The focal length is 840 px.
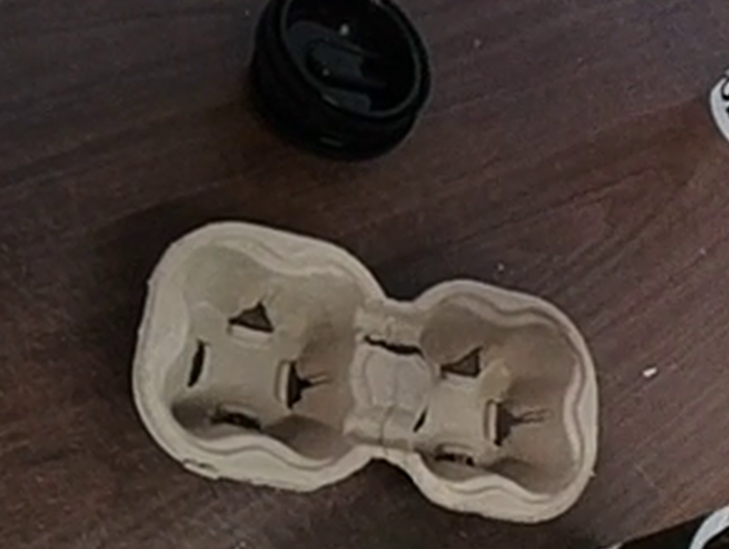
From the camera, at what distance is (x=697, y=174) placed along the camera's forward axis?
21.83 inches

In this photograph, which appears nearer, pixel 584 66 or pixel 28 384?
pixel 28 384

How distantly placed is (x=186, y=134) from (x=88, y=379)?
13.3 cm

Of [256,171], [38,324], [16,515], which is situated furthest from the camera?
[256,171]

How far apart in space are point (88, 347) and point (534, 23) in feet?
1.182

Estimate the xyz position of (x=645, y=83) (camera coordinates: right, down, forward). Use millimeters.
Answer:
(201, -131, 566)

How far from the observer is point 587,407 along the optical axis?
1.280 ft

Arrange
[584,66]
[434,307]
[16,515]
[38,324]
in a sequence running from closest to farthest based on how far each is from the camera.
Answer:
1. [16,515]
2. [38,324]
3. [434,307]
4. [584,66]

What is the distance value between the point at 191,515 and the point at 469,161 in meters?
0.247

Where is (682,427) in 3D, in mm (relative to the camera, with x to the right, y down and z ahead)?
(188, 90, 471)

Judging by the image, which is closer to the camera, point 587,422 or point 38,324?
point 38,324

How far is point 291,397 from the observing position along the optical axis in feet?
1.228

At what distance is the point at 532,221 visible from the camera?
1.557 feet

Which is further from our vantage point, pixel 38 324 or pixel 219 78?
pixel 219 78

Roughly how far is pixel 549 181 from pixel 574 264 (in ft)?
0.170

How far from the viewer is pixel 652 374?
47.4 cm

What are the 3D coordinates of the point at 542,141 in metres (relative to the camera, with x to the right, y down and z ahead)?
(0.109, -0.079, 0.501)

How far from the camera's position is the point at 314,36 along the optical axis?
411mm

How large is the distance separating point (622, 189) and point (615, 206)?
0.054 ft

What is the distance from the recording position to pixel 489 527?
0.397 metres

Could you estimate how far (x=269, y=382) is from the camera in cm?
37.5

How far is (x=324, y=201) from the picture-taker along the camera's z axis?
1.384 ft

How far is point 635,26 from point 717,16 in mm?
115
